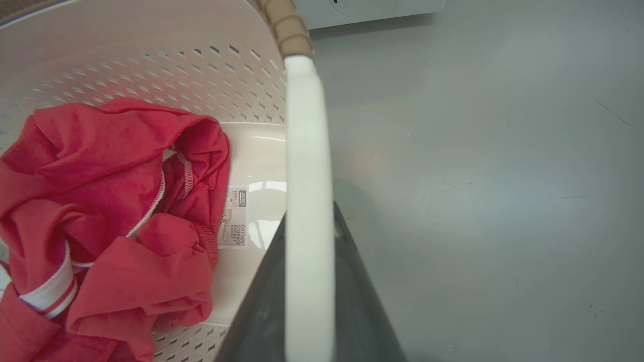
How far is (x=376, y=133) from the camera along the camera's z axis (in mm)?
258

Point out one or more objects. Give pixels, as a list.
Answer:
- red garment (100,201)
- small label (235,216)

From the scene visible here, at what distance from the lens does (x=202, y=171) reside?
23.8 cm
